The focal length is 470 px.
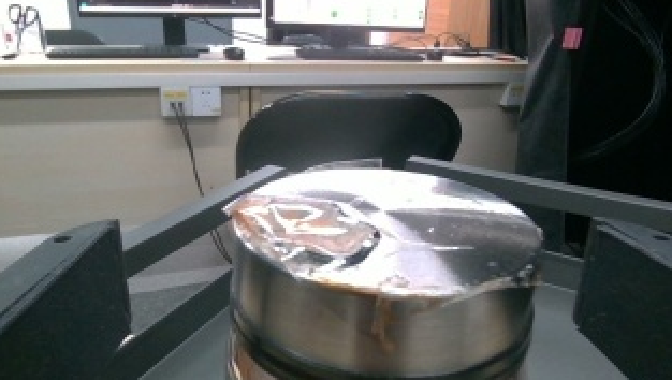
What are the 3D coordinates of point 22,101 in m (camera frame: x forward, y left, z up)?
(1.207, 0.848, 0.239)

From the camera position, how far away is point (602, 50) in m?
1.359

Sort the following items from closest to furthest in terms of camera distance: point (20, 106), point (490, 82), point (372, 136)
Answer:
point (372, 136) → point (20, 106) → point (490, 82)

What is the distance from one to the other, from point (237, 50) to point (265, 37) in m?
0.324

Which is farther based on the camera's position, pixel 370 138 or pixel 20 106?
pixel 20 106

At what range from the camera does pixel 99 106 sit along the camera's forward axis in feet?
4.217

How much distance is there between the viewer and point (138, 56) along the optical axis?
4.584 ft

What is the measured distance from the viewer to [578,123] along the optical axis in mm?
1421

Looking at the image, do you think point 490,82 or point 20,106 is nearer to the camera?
point 20,106

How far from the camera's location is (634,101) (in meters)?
1.338

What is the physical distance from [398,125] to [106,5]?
1.169m

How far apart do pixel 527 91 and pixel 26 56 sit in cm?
147.6

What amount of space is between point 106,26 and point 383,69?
3.645 feet

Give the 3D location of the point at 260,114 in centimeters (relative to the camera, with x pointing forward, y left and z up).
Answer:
(85.5, 13.9, 13.7)

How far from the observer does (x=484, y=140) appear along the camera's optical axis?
5.756 feet

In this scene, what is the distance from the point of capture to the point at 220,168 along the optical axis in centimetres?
147.7

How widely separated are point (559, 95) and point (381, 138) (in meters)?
0.731

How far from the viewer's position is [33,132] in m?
1.244

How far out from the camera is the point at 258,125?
0.858 meters

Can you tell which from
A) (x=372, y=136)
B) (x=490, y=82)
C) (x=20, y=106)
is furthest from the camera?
(x=490, y=82)

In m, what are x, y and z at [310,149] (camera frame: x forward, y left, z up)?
(0.910, 0.052, 0.079)

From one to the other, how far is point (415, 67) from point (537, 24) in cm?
37.7

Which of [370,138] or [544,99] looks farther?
[544,99]
